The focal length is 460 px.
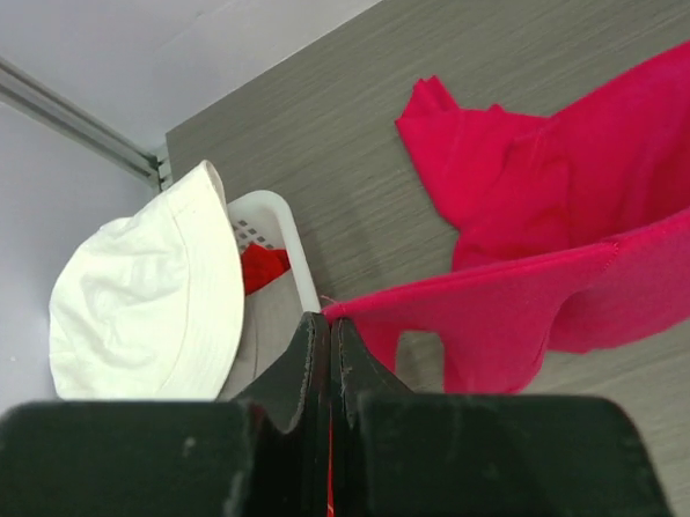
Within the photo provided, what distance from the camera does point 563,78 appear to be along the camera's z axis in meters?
0.43

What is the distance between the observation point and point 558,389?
14.12 inches

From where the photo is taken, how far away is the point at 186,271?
391 mm

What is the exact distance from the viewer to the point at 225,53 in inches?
21.68

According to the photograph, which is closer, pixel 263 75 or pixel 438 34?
pixel 438 34

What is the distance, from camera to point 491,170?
425mm

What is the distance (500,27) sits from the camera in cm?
47.4

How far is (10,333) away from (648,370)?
527 millimetres

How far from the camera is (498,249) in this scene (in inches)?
15.50

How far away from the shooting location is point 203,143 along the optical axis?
59.6cm

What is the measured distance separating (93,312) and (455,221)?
34.2cm

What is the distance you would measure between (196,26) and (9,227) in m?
0.29

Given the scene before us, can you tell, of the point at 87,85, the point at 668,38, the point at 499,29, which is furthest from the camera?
the point at 87,85

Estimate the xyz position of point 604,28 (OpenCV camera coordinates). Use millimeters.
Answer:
(245, -217, 430)

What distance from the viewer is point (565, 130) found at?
400mm

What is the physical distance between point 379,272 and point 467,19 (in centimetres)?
29.3

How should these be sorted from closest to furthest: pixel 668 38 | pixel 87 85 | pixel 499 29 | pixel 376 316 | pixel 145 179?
pixel 376 316, pixel 668 38, pixel 499 29, pixel 87 85, pixel 145 179

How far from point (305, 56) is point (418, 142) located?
216 millimetres

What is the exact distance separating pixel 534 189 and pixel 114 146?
520 millimetres

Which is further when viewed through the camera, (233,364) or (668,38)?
(668,38)

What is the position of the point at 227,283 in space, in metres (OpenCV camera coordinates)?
(-0.099, 0.021, 0.380)

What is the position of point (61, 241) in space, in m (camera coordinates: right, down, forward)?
(-0.306, -0.019, 0.484)

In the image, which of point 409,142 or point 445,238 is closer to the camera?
point 445,238
